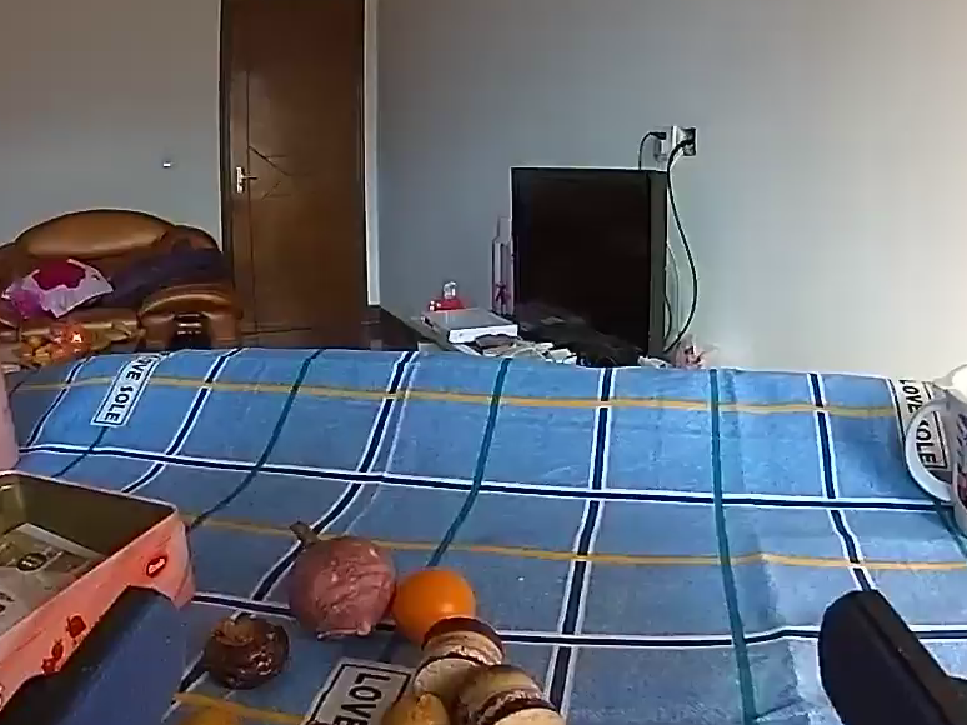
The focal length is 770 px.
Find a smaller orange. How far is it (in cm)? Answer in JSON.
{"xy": [425, 596], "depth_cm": 32.7}
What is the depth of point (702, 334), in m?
1.837
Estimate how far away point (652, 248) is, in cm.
170.1
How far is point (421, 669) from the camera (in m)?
0.276
